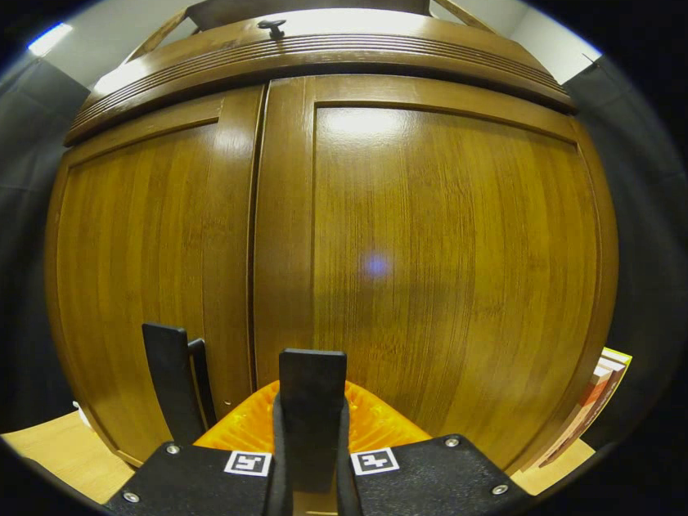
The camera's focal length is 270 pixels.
Is the point at (150, 351) set back farther from the camera than the point at (379, 433)? Write 1 for yes and 0 for no.
1
I want to know how far the point at (383, 275) is from the camera. (Unit: centimetres)
roughly 14.2 cm
How far is the point at (132, 117) from where the picture was taken in centimetres?
roughly 15.3 cm
The point at (461, 238) — depth in centimetres?
roughly 14.0 cm
what is distance of the point at (119, 243) to the camera
(Unit: centimetres)
roughly 15.4 cm
Estimate the camera's range to the point at (147, 278). (Unit: centimetres)
roughly 15.3 cm
